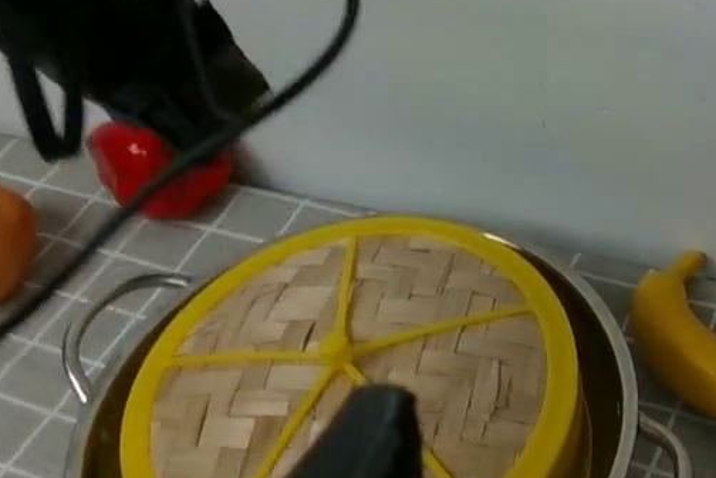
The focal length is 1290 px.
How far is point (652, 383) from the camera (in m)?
0.714
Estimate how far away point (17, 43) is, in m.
0.396
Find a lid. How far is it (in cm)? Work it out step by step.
Position in the image: (391, 299)
Endpoints: (130, 385), (578, 413)
Apparent size = √((578 - 130)² + (413 - 385)²) = 449 px
Physical size ≈ 22.8 cm
Depth = focal length × physical size / apparent size = 1290 × 22.8 / 449 = 65.5 cm
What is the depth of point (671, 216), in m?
0.761
